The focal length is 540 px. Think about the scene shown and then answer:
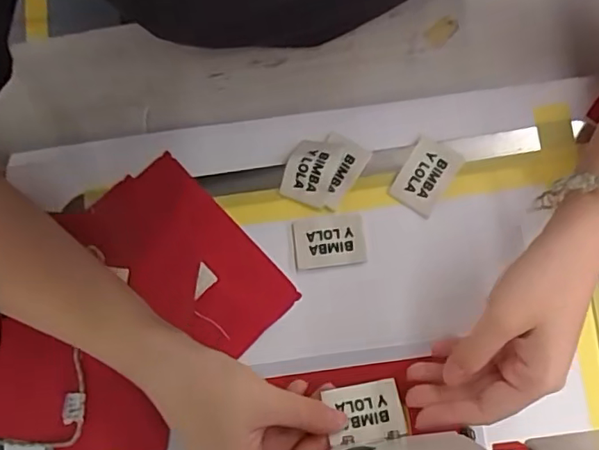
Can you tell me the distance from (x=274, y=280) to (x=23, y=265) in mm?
154

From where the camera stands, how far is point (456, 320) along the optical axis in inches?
13.77

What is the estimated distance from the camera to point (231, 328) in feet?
1.256

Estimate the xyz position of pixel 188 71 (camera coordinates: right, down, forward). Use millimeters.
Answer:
(-88, -122, 457)

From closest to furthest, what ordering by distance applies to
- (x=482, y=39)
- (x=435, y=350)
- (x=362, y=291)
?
(x=435, y=350)
(x=362, y=291)
(x=482, y=39)

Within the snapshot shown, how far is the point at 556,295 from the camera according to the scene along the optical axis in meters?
0.270

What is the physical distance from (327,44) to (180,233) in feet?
0.611

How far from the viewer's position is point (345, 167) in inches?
15.37

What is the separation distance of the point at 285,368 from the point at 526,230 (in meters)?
0.188

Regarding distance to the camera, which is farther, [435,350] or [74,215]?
[74,215]

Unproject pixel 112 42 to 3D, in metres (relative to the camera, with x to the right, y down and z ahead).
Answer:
(-0.154, -0.151, 0.484)

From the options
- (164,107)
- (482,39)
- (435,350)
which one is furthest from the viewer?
(164,107)

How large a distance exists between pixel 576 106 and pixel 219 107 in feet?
0.884

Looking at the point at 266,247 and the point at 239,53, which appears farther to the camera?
the point at 239,53

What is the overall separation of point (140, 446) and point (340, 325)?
16.3 cm

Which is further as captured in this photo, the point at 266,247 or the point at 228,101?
the point at 228,101

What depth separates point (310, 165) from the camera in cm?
38.8

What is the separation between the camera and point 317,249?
381 mm

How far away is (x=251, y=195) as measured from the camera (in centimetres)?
40.4

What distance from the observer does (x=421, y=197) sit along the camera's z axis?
1.240ft

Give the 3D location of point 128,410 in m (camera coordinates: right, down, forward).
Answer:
(-0.120, 0.131, 0.385)

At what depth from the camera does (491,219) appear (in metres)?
0.370
